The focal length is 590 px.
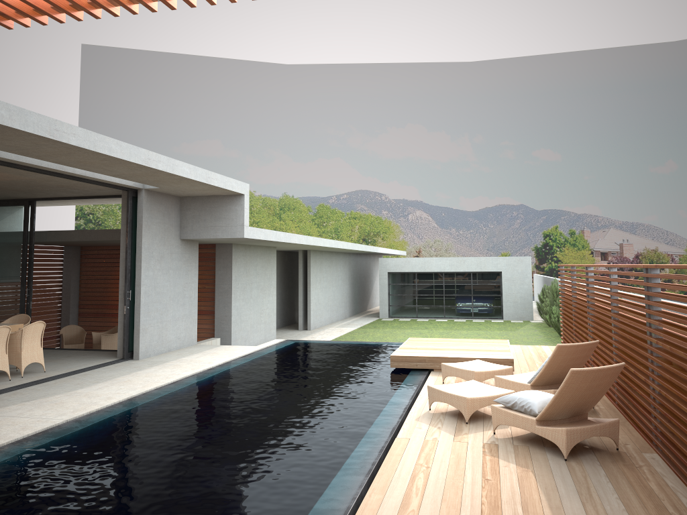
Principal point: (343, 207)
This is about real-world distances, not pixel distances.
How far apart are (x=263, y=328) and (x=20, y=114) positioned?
11.8m

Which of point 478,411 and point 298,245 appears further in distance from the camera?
point 298,245

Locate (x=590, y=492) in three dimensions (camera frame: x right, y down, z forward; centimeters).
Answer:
(190, 219, 456)

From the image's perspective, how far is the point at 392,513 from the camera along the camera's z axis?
421 cm

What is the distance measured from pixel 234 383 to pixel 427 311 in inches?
749

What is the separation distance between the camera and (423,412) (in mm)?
7064

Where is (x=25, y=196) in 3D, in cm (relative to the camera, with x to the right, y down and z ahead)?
(-682, -23, 1270)

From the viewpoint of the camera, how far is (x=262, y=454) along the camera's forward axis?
5551 mm

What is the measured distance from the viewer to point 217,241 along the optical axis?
13999 millimetres

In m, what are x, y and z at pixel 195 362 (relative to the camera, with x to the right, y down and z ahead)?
(-2.72, 2.84, 10.90)

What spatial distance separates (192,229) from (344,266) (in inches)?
598

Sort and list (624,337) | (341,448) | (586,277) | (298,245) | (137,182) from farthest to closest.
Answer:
(298,245), (137,182), (586,277), (624,337), (341,448)

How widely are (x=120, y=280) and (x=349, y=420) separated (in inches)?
255

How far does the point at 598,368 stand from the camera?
5377 millimetres

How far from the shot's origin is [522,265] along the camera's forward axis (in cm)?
2612

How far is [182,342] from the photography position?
41.9ft

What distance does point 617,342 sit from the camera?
717cm

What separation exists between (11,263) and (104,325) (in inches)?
162

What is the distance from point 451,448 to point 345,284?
72.0 feet

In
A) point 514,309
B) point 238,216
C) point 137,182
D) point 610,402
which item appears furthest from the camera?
point 514,309

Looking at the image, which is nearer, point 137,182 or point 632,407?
point 632,407

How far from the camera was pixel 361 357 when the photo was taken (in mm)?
11449
